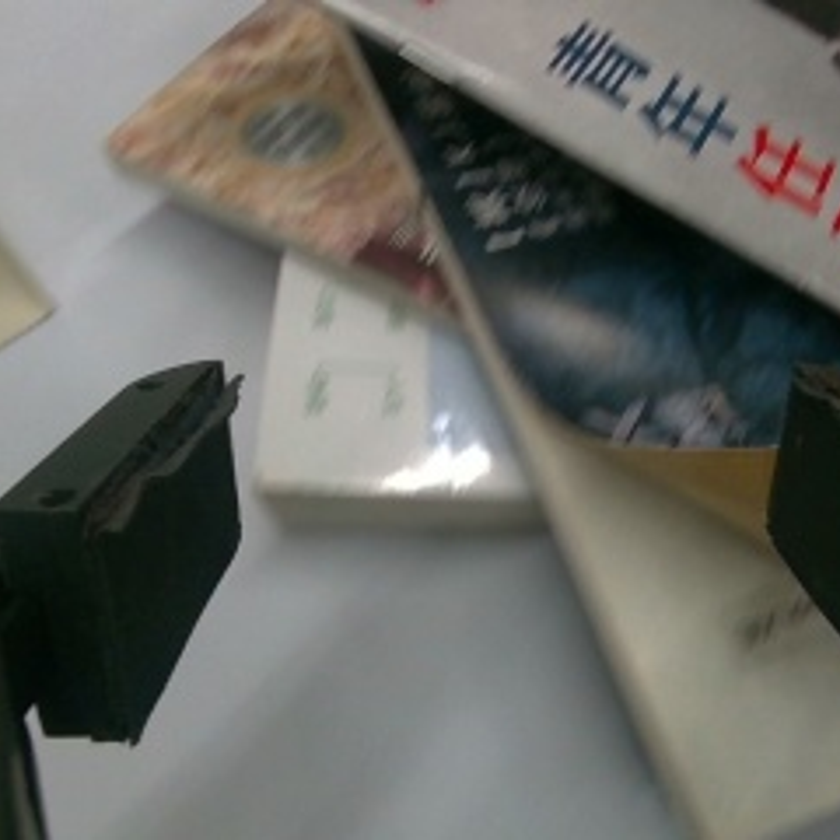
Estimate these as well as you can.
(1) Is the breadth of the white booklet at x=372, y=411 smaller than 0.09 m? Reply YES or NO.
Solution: YES.
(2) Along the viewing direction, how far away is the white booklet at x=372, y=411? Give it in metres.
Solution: Somewhere near 0.147 m.
